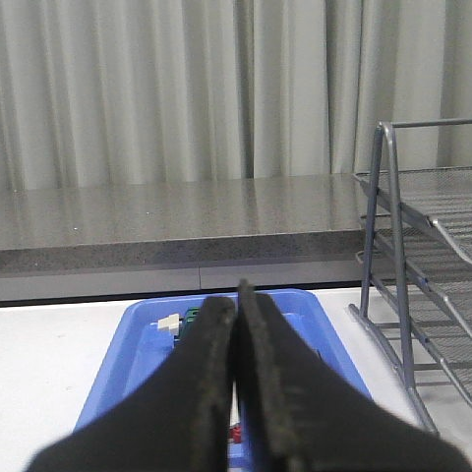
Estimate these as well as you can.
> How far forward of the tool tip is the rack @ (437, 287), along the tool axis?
10.5 in.
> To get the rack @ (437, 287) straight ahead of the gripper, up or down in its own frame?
Down.
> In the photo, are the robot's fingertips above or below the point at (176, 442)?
Above.
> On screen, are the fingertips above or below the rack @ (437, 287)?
Below.
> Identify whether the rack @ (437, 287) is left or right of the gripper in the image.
Right.
